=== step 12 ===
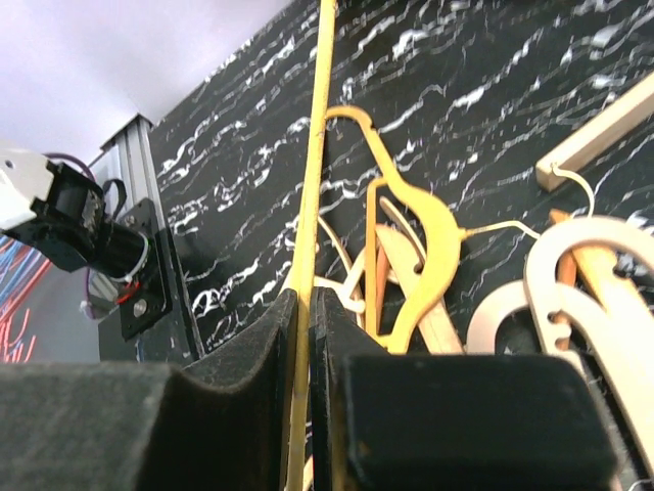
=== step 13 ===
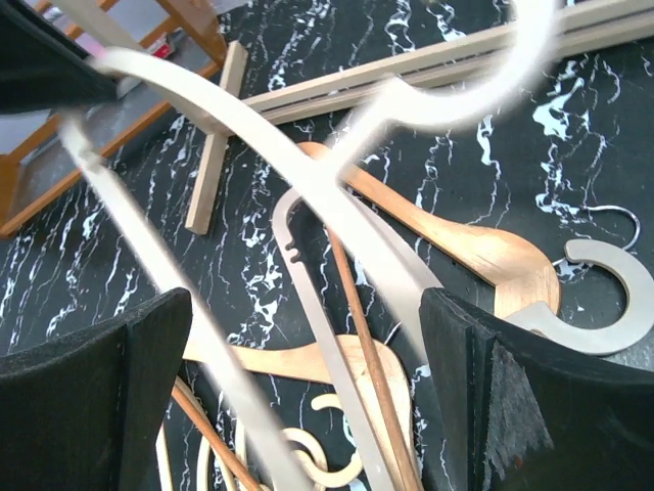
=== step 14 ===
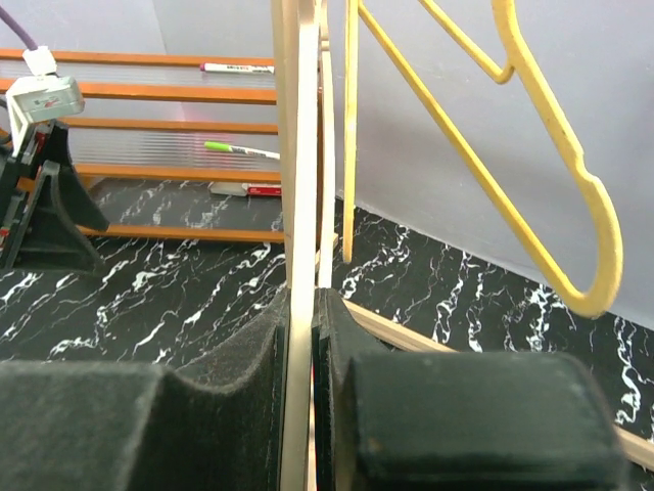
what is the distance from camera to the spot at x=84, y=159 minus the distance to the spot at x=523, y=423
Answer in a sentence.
Seen from the camera, the spot at x=84, y=159 lies further off than the spot at x=523, y=423 by about 60 cm.

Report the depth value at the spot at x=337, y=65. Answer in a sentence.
From the lens, the spot at x=337, y=65 is about 64 cm away.

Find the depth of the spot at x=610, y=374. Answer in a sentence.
The estimated depth of the spot at x=610, y=374 from the camera is 59 cm.

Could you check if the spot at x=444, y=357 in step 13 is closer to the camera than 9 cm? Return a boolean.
False

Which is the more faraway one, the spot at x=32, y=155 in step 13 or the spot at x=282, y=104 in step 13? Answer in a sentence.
Of the spot at x=32, y=155 in step 13 and the spot at x=282, y=104 in step 13, the one farther from the camera is the spot at x=32, y=155 in step 13.

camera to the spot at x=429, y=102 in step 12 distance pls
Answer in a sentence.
Seen from the camera, the spot at x=429, y=102 in step 12 lies at a depth of 39 cm.

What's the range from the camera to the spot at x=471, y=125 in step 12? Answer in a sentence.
From the look of it, the spot at x=471, y=125 in step 12 is 35 cm from the camera.

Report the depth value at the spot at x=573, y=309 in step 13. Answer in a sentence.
The image puts the spot at x=573, y=309 in step 13 at a depth of 28 cm.

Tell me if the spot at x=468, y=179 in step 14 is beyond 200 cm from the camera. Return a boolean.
False

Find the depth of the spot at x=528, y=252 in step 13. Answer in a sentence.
Looking through the camera, the spot at x=528, y=252 in step 13 is about 29 cm away.

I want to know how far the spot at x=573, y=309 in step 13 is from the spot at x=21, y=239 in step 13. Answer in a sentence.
The Euclidean distance from the spot at x=573, y=309 in step 13 to the spot at x=21, y=239 in step 13 measures 79 cm.

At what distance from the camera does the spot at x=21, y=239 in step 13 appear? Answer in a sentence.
The z-distance from the camera to the spot at x=21, y=239 in step 13 is 67 cm.

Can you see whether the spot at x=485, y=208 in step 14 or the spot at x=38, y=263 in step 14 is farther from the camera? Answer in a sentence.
In terms of distance to the camera, between the spot at x=485, y=208 in step 14 and the spot at x=38, y=263 in step 14 the larger belongs to the spot at x=485, y=208 in step 14.

